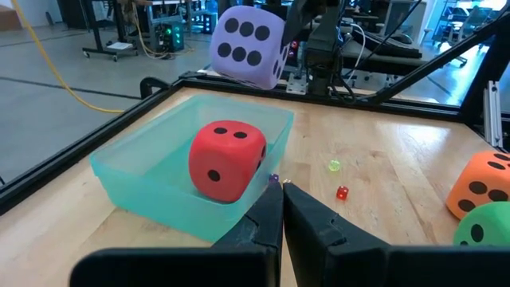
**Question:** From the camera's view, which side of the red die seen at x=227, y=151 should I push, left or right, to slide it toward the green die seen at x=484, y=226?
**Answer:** left

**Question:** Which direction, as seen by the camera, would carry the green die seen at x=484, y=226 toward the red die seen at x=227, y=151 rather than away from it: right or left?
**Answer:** left

